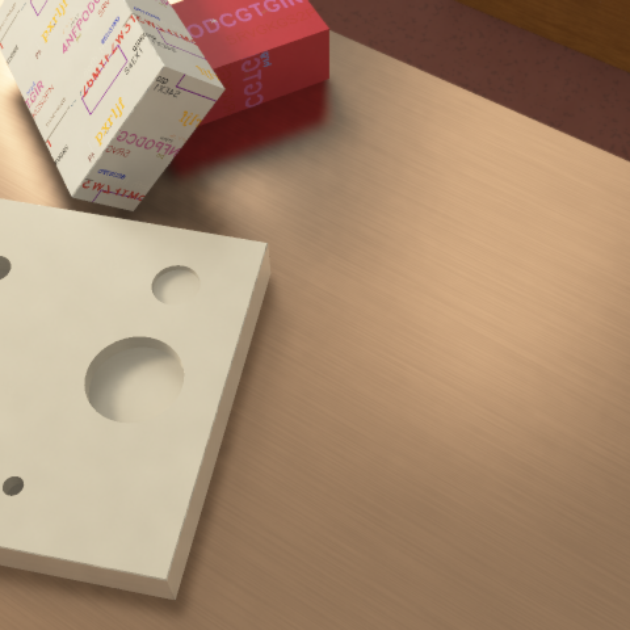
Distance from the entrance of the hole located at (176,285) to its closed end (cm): 0.4
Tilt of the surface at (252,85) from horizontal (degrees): 90
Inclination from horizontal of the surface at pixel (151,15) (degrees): 44
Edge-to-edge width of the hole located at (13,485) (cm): 0.8
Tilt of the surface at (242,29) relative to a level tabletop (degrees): 0
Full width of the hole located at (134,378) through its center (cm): 4.2
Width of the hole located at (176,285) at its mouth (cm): 2.2
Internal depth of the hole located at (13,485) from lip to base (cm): 0.8
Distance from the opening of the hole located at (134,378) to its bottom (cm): 0.9
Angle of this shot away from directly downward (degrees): 33
